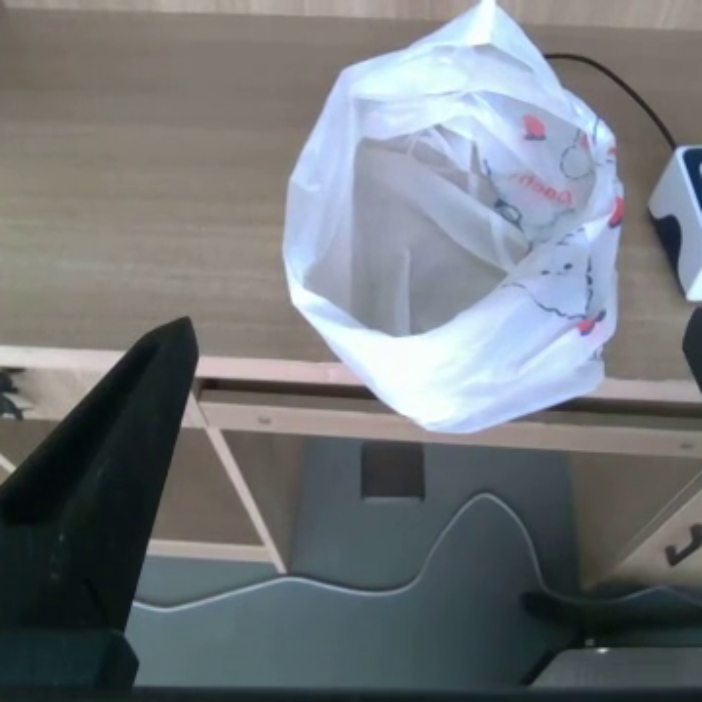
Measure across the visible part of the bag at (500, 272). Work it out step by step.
Real span ≈ 30.0 cm
Edge pixels: (335, 86), (598, 382)
Span in the image = √((598 - 335)² + (382 - 86)²) = 396 px
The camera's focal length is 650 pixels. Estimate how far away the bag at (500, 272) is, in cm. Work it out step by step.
Distance from the camera = focal length × real span / span in the image = 650 × 30.0 / 396 = 49.2 cm
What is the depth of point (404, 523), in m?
1.122
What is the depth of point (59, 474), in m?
0.090
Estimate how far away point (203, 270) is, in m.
0.519
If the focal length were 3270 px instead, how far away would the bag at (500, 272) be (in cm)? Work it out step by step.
Distance from the camera = focal length × real span / span in the image = 3270 × 30.0 / 396 = 247.7 cm
